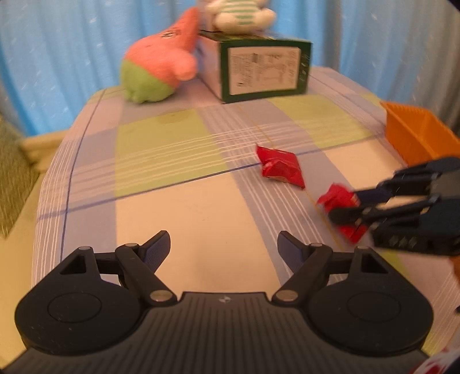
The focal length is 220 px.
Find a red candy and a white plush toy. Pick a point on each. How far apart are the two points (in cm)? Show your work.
Red candy: pixel (280, 165), depth: about 23.6 cm
White plush toy: pixel (233, 16), depth: about 29.8 cm
Gap in the image plane: about 27.9 cm
Depth gap = 29.8 - 23.6 = 6.2 cm
Straight-line distance = sqrt(gap in the image plane^2 + depth gap^2) = sqrt(27.9^2 + 6.2^2) = 28.6 cm
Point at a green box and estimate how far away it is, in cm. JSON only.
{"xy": [240, 68], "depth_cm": 35.0}
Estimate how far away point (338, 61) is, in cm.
59.5
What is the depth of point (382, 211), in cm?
13.4
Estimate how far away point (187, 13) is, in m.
0.368
